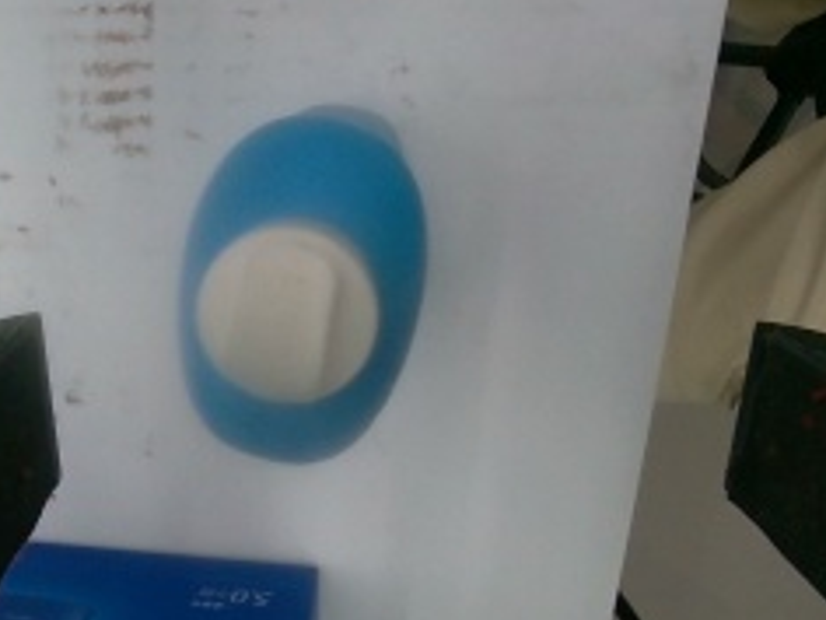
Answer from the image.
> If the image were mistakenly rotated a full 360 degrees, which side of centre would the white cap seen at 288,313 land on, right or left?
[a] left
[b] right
a
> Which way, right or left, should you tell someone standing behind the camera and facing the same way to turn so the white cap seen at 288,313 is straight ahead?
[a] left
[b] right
a
